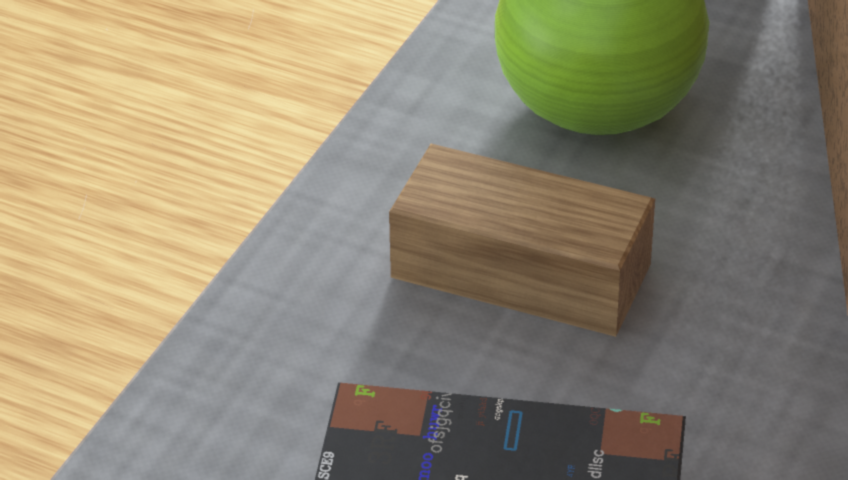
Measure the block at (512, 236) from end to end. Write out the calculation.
Real size: about 7.2 cm
Endpoints: (392, 206), (647, 270)
Apparent size = sqrt((647 - 392)^2 + (270 - 206)^2) = 263 px
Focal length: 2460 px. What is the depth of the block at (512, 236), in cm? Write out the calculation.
Distance from the camera = focal length * real size / apparent size = 2460 * 7.2 / 263 = 67.3 cm
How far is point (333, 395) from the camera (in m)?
0.65
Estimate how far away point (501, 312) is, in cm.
66.9
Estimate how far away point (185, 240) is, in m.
1.78
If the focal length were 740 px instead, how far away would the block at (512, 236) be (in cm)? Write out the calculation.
Distance from the camera = focal length * real size / apparent size = 740 * 7.2 / 263 = 20.3 cm
